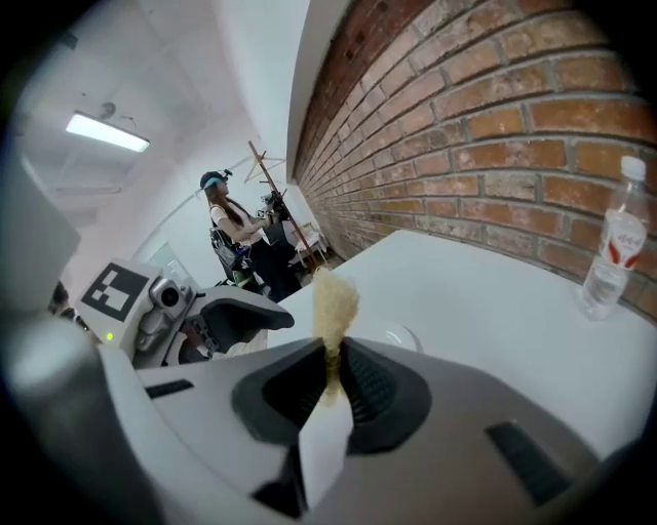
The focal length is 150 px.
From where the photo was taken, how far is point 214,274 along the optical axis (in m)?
2.53

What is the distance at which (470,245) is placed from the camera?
0.33 m

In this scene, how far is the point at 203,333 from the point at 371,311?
11.98 inches

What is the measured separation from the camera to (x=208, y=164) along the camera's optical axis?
6.362ft

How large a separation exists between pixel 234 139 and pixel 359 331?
3240mm

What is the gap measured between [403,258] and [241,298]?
1.386ft

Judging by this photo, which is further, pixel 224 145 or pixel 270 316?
pixel 224 145

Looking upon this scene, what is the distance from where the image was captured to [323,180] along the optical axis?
112.9 cm

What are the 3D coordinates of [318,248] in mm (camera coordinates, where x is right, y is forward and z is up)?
(-249, 2475, 214)

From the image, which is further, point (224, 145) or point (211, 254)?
point (211, 254)

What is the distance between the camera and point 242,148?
79.80 inches

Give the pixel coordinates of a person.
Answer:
(231,231)

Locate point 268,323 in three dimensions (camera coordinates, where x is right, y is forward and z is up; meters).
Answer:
(-0.071, 0.154, -0.067)

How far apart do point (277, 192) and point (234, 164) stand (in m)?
1.77

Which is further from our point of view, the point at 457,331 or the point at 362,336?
the point at 362,336

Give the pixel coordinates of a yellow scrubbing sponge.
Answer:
(335, 303)

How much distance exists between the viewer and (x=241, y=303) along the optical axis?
0.14 m

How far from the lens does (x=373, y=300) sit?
1.170 feet

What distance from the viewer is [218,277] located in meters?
2.57
